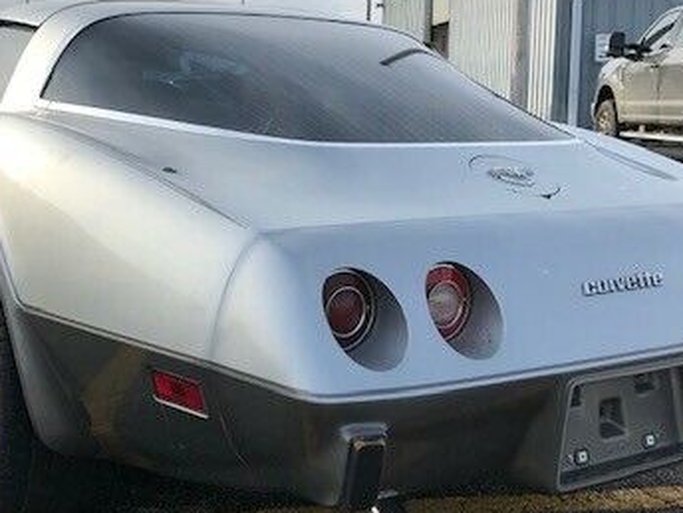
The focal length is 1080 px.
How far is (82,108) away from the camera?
9.06 feet

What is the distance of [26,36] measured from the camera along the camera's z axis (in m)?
3.23

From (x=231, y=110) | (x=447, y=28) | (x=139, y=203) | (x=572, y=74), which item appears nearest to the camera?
(x=139, y=203)

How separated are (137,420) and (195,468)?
0.16 metres

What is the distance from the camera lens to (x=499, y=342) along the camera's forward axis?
2082 mm

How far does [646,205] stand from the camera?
8.20ft

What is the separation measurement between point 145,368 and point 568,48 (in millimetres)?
16527

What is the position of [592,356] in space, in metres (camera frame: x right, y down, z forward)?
(0.49, 0.20, 2.16)

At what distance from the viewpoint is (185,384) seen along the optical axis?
207 centimetres

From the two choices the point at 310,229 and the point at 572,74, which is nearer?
the point at 310,229

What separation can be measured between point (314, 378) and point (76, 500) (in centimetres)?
106

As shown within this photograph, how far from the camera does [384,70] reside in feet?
10.5

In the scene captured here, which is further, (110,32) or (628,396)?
(110,32)

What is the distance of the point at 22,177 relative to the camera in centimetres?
257

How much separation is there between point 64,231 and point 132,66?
2.14 ft

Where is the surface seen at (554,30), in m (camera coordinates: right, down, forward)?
(3.45, -3.65, 17.58)

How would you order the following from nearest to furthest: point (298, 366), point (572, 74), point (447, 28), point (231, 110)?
point (298, 366) → point (231, 110) → point (572, 74) → point (447, 28)

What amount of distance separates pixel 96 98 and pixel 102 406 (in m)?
0.88

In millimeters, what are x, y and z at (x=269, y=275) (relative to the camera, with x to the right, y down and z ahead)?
(-130, 34, 1936)

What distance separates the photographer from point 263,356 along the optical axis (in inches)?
75.2

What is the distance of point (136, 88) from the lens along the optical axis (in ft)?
9.00

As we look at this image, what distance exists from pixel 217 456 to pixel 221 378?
0.68 feet

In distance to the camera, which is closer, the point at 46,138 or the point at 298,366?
the point at 298,366
